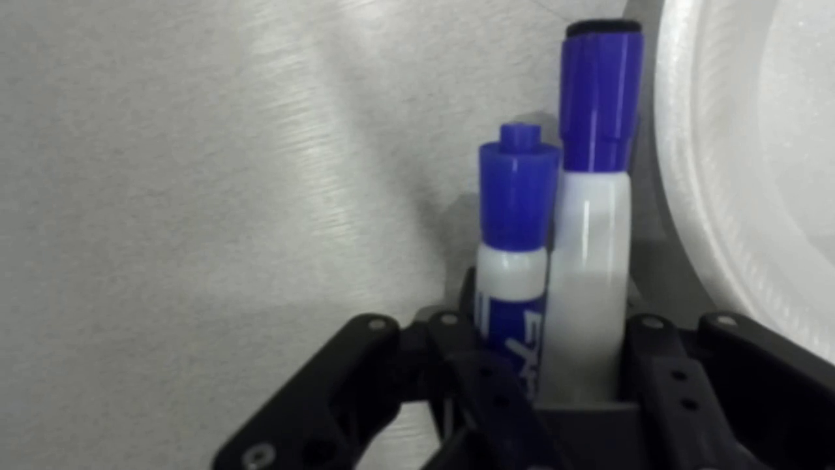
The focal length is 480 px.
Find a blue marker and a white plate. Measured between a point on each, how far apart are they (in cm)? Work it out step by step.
Blue marker: pixel (517, 160), depth ~ 11.5 cm
White plate: pixel (746, 51), depth ~ 13.6 cm
Gap in the image plane ~ 7.7 cm
Depth gap = 13.6 - 11.5 = 2.1 cm
Straight-line distance = sqrt(gap in the image plane**2 + depth gap**2) = sqrt(7.7**2 + 2.1**2) = 8.0 cm
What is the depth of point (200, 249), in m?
0.183
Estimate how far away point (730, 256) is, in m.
0.131
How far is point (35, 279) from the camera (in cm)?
19.6
